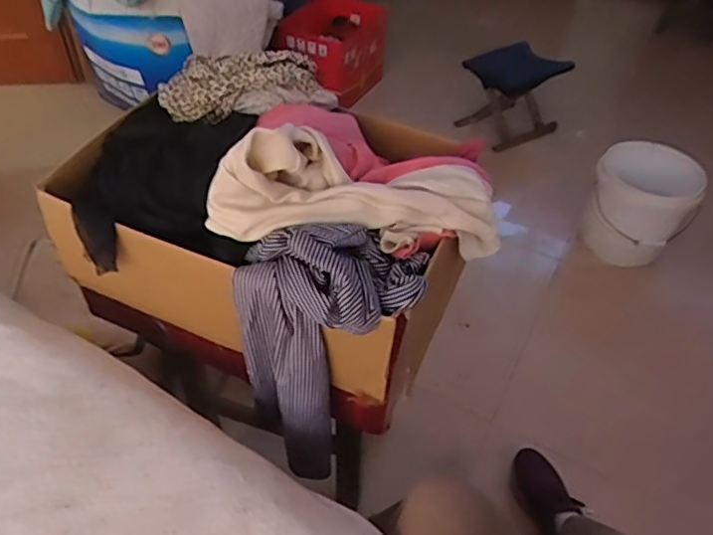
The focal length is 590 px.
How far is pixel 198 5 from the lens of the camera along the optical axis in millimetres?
1561

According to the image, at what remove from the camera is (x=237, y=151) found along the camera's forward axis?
560 millimetres

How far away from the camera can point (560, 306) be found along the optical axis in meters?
1.55

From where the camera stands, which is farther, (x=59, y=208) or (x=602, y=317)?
(x=602, y=317)

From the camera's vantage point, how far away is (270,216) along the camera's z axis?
606 mm

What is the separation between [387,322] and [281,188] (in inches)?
7.29

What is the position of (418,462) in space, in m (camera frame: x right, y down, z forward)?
(0.126, 0.401, 1.213)

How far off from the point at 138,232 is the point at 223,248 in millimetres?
96

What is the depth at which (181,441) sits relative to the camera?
1.895ft

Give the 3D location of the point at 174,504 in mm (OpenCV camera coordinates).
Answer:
(-166, 217, 530)

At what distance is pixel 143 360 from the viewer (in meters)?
1.01

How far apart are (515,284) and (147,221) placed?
1.12 m

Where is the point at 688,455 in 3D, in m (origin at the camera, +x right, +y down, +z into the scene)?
(0.731, 0.415, 1.335)

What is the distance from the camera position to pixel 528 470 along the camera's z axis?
1.14 meters

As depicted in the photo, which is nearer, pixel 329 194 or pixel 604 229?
pixel 329 194

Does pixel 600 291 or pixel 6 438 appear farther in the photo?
pixel 600 291

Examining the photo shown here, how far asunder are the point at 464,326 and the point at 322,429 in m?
0.81

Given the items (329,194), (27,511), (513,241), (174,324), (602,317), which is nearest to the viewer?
(27,511)

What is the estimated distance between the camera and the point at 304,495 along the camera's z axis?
22.39 inches

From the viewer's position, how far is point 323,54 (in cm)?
191.7

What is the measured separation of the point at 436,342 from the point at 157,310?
0.76 m

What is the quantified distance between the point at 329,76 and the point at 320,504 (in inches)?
66.23

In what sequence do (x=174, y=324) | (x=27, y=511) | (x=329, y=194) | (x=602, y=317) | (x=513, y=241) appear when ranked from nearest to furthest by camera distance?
(x=27, y=511) < (x=329, y=194) < (x=174, y=324) < (x=602, y=317) < (x=513, y=241)
